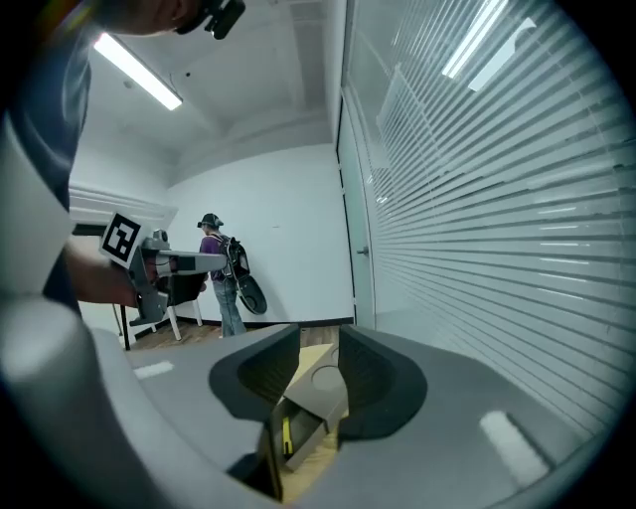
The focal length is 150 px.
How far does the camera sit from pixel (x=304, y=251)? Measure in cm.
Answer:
About 190.4 cm from the camera.
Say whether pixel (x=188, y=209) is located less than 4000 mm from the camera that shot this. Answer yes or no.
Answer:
Yes.
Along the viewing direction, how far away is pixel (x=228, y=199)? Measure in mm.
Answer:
Close to 1951 mm.
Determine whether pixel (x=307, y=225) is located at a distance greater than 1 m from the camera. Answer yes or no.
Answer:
Yes.
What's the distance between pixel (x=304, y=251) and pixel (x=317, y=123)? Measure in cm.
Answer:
approx 193.1 cm
